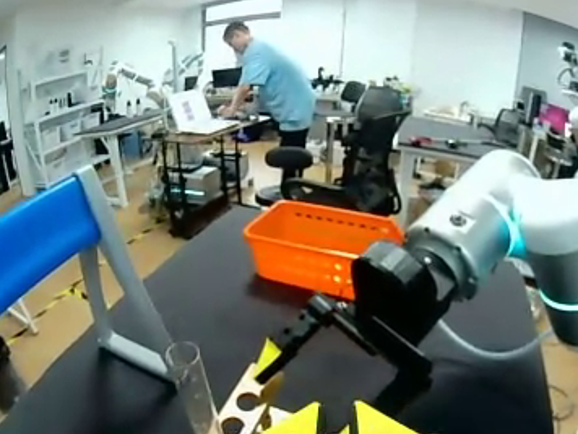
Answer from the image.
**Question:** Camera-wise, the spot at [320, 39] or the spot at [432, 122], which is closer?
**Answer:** The closer one is the spot at [432, 122].

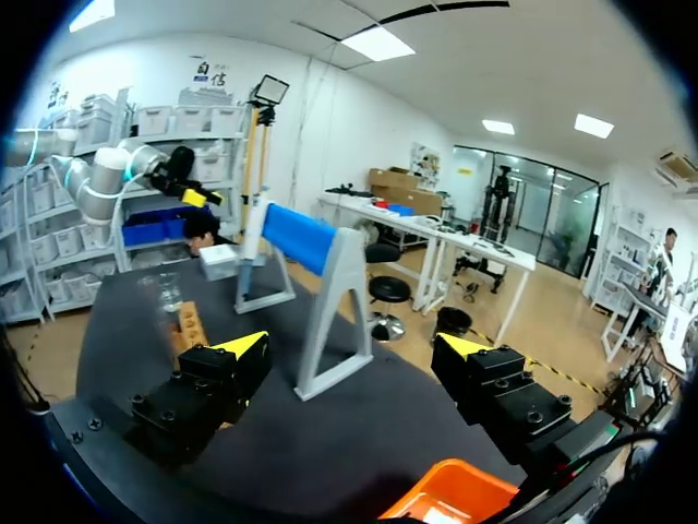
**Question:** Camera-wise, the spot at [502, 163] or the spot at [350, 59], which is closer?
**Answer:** The closer one is the spot at [350, 59].

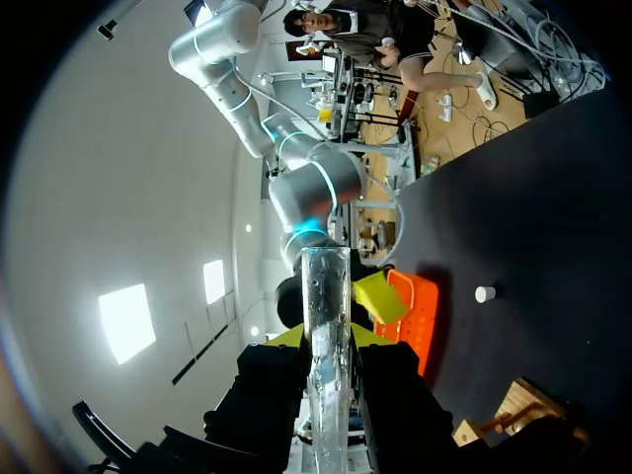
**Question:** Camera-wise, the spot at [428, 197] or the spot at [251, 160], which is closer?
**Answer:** The closer one is the spot at [428, 197].

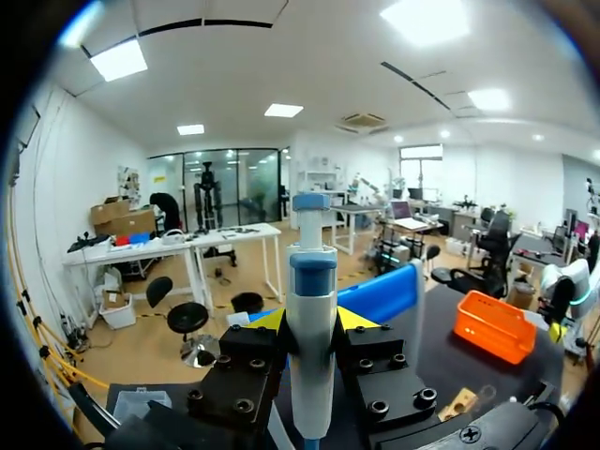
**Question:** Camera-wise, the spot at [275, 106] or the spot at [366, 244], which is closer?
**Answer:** The closer one is the spot at [275, 106].

